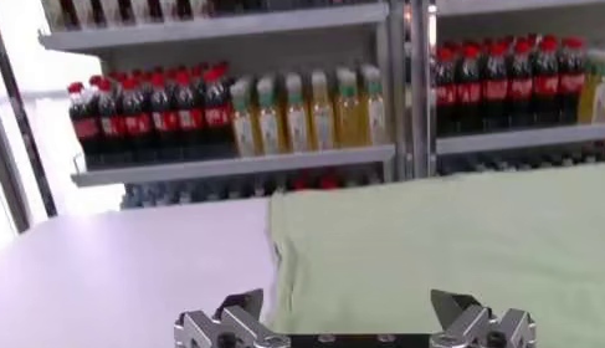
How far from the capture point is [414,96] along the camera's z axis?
97.8 centimetres

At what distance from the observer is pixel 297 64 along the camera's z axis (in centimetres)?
138.3

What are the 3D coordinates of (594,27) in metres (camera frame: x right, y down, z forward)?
(0.990, -0.494, 1.358)

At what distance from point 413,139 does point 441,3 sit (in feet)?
1.138

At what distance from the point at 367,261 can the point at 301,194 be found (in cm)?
21.1

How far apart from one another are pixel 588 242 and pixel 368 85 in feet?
2.553

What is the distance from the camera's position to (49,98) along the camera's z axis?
1742 mm

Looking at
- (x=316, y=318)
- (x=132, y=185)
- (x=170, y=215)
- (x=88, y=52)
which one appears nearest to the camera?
(x=316, y=318)

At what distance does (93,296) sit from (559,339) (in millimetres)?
409

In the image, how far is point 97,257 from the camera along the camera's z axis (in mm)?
485

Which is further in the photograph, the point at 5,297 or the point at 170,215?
the point at 170,215

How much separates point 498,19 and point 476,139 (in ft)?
1.641

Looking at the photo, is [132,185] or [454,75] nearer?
[454,75]

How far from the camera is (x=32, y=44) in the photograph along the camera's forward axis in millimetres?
1667

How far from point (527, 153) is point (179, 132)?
44.04 inches

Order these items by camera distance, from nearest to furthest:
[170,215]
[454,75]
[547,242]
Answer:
[547,242] → [170,215] → [454,75]

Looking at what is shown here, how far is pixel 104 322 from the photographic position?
14.26 inches

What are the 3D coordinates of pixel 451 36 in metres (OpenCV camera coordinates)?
(0.492, -0.450, 1.350)

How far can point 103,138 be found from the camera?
1144mm

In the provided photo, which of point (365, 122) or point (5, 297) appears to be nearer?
point (5, 297)

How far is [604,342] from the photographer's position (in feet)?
0.865

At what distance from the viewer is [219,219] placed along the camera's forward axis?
21.89 inches

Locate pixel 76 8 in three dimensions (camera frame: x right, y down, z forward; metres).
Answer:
(-0.568, -0.415, 1.080)
